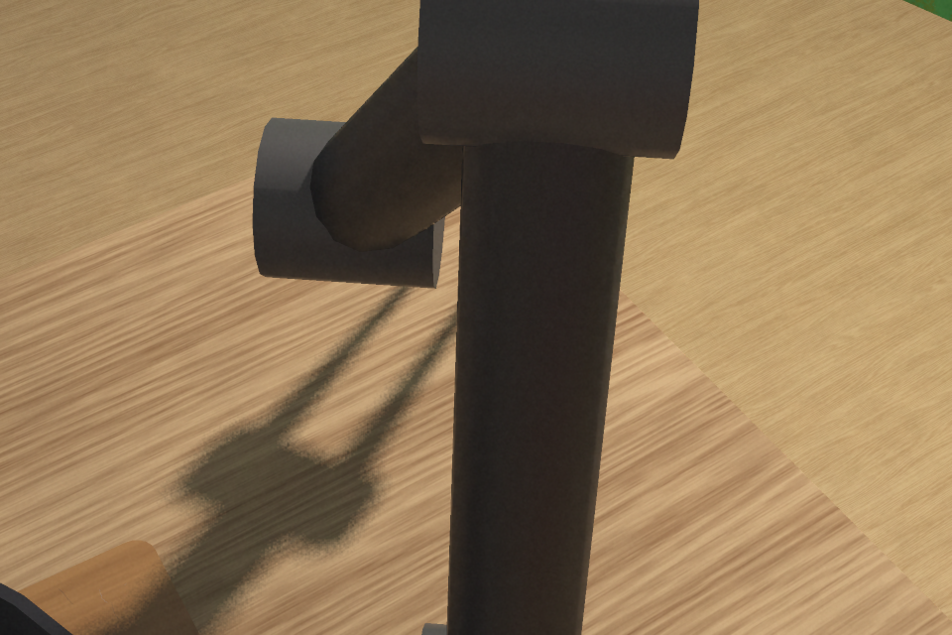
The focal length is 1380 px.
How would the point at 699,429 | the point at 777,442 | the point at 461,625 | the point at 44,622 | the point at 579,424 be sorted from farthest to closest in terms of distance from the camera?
the point at 777,442 > the point at 699,429 > the point at 44,622 > the point at 461,625 > the point at 579,424

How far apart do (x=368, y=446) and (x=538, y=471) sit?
0.388 metres

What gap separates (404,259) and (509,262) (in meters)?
0.171

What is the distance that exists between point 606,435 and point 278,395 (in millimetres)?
217

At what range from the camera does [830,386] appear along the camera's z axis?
2046mm

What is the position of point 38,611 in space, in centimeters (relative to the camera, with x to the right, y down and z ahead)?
(-24.0, 16.1, 75.8)

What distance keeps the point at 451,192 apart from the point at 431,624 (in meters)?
0.219

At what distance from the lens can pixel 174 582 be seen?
0.817 meters

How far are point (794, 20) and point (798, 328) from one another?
0.803 meters

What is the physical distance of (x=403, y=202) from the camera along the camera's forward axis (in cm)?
55.0

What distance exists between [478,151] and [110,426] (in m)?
0.518

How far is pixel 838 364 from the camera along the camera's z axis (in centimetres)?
207.5

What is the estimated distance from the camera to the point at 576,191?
0.445 m

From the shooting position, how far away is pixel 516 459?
1.664ft

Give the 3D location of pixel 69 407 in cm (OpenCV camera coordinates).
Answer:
(-26.5, 5.9, 90.3)

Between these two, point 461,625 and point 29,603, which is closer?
point 461,625

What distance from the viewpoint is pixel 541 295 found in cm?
46.6

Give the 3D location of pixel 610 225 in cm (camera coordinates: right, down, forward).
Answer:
(4.5, -3.1, 46.1)

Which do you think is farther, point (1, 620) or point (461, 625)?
point (1, 620)

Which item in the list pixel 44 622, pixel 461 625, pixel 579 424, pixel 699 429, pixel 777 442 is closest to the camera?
pixel 579 424

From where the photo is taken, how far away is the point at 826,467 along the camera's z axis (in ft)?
6.386

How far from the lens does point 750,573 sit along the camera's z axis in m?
0.827

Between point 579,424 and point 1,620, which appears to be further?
point 1,620
